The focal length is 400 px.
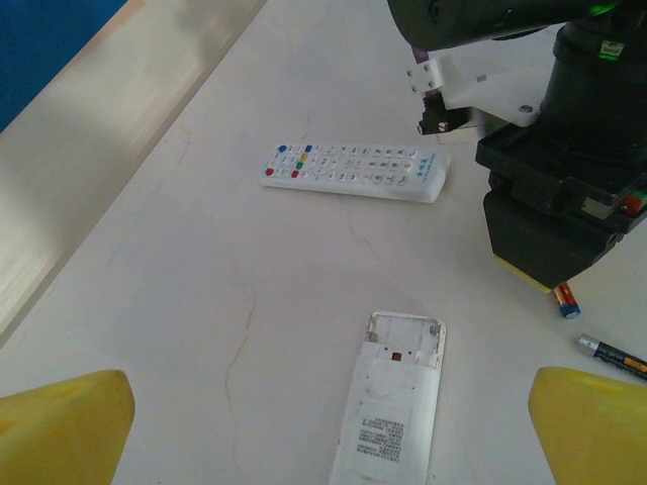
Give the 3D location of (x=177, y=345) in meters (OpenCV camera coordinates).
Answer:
(-0.128, 0.090, 0.346)

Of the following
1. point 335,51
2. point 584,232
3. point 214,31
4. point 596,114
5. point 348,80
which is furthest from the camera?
point 214,31

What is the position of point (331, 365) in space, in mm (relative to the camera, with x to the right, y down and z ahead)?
(5, 89, 285)

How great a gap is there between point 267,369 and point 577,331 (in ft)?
0.692

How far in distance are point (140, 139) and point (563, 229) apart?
52.8cm

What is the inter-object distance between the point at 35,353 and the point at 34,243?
13.1cm

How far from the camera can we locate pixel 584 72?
0.149 m

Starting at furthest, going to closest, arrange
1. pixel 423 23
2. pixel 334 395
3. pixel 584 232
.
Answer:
pixel 334 395 → pixel 584 232 → pixel 423 23

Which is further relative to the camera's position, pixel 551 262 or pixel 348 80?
pixel 348 80

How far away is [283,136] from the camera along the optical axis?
0.440 meters

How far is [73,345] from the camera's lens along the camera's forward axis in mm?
393

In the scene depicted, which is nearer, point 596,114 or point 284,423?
point 596,114

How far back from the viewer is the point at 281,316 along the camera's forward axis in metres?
0.322

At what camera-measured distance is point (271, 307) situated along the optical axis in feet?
1.082

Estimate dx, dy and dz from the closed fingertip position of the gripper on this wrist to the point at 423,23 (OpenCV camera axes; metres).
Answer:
(0.029, -0.101, 0.027)

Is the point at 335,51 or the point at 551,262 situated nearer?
the point at 551,262

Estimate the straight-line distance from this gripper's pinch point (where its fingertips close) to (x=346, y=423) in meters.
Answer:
0.187

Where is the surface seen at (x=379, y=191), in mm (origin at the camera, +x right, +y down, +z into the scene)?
(46, -42, 328)

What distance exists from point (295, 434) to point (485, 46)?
1.295 feet

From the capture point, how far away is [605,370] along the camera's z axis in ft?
0.733

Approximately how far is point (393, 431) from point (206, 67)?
1.864ft

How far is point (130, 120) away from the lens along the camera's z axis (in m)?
0.525

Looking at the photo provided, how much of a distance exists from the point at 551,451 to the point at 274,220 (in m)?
0.316

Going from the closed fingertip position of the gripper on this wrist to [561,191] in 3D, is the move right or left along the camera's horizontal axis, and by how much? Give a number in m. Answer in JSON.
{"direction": "right", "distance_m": 0.097}

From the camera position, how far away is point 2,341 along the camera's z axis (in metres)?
0.442

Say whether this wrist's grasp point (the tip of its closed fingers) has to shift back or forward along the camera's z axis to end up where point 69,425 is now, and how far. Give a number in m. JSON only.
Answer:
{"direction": "back", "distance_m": 0.020}

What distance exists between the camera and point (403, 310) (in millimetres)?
286
